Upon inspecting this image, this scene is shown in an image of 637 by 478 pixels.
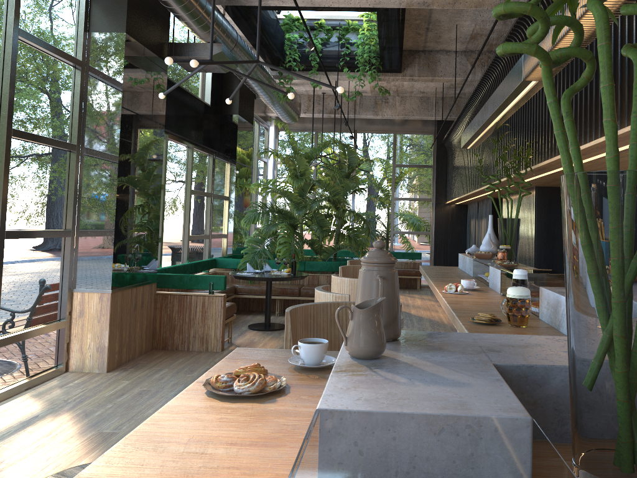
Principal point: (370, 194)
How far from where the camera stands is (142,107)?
19.1 feet

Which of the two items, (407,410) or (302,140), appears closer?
(407,410)

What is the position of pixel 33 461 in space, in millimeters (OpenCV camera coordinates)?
(-2014, 1594, 3303)

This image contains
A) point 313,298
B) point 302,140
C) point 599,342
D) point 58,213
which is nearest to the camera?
point 599,342

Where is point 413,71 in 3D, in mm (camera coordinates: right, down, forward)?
(709, -2086, 9329)

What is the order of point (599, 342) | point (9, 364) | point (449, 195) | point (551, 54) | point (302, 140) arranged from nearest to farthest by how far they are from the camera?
point (599, 342)
point (551, 54)
point (9, 364)
point (449, 195)
point (302, 140)

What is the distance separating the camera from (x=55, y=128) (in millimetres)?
5047

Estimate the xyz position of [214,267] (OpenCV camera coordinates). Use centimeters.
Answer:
(-257, 120, 911)

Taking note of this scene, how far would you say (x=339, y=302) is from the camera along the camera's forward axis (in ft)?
8.23

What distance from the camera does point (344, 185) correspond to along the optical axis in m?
9.74

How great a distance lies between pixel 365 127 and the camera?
531 inches

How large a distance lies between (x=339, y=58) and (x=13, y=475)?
23.6 feet

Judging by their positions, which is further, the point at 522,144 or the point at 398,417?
the point at 522,144

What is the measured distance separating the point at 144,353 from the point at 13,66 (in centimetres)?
321

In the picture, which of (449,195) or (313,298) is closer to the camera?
(313,298)

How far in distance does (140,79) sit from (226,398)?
5178mm

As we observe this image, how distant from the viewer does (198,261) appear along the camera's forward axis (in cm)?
843

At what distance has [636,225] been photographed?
2.85 feet

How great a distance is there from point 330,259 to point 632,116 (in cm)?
939

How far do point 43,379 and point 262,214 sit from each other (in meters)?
4.82

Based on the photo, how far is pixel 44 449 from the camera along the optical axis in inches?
137

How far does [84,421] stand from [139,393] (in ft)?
2.23

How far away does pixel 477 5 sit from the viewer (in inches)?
245
